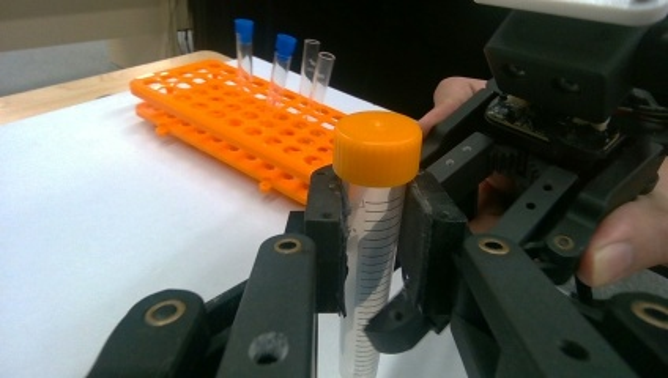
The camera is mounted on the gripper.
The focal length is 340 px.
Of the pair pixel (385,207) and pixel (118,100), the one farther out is pixel (118,100).
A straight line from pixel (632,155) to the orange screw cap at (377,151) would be 9.6 cm long.
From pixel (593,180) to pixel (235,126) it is 29.1 cm.
